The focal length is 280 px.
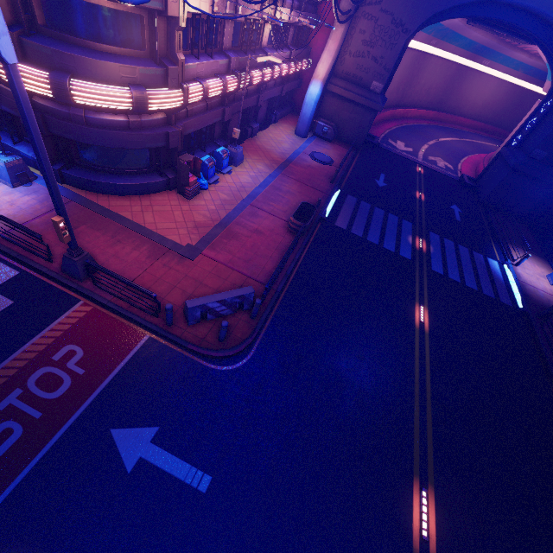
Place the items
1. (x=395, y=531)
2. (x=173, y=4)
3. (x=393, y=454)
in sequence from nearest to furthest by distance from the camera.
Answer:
(x=395, y=531) → (x=393, y=454) → (x=173, y=4)

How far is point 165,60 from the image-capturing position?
10805 mm

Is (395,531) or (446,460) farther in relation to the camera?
(446,460)

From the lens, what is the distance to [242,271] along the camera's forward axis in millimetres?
12023

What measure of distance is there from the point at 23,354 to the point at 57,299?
1990 mm

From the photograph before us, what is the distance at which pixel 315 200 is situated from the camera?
17844 mm

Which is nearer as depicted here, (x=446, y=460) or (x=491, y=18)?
(x=446, y=460)

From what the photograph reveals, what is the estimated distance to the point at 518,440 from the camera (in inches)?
404

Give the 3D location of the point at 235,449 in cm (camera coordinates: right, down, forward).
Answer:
(-115, 484, 772)

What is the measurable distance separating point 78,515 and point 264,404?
4.95m

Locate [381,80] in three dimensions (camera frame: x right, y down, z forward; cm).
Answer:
(889, -1657, 2341)

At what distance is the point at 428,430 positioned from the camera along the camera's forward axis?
9.59 m

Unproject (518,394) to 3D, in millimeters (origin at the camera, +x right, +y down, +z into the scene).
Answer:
(10249, 5005, 11734)

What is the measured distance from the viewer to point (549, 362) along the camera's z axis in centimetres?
1334

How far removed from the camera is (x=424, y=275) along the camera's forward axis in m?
15.8

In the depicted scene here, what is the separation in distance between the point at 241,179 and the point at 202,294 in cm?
939

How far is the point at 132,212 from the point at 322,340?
1018cm

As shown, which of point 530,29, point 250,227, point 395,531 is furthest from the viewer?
point 530,29

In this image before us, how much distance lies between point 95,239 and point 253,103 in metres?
14.9

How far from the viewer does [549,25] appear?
2006cm

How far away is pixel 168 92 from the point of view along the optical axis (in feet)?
36.4

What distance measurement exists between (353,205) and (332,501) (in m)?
16.6

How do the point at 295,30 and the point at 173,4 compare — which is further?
the point at 295,30
